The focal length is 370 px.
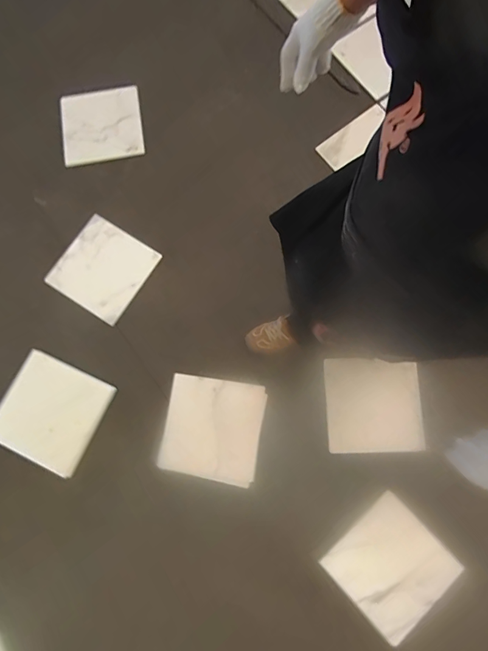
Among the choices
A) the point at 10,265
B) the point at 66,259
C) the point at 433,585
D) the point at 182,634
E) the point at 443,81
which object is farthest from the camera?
the point at 182,634

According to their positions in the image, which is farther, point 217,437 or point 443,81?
point 217,437

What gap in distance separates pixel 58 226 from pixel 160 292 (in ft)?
2.32

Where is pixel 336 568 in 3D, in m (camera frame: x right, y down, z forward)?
(0.293, 0.768, 1.170)

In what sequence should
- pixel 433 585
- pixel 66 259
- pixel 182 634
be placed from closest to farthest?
pixel 433 585
pixel 66 259
pixel 182 634

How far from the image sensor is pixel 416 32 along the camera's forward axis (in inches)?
11.28

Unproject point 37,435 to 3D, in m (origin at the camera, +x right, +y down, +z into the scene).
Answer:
(-0.664, 0.353, 1.191)

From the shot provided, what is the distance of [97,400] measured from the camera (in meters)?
1.30

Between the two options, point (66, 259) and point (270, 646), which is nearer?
point (66, 259)

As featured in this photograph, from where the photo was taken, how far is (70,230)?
6.242 ft

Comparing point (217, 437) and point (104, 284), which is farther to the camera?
point (104, 284)

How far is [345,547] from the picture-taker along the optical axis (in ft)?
3.92

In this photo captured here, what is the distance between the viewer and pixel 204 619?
2.02 m

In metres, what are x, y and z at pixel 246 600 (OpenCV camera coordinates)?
(0.012, 1.502, 2.020)

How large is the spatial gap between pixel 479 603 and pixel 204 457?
1246 mm

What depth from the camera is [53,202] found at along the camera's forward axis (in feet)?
5.67

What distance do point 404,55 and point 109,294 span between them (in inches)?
51.48

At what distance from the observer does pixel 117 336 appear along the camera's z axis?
1.44 meters

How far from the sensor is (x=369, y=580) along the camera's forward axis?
1.15 m

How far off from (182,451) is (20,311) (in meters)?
1.37

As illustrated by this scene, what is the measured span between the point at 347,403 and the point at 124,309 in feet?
2.93

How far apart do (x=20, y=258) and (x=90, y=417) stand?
38.52 inches

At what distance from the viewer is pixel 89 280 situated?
1430mm
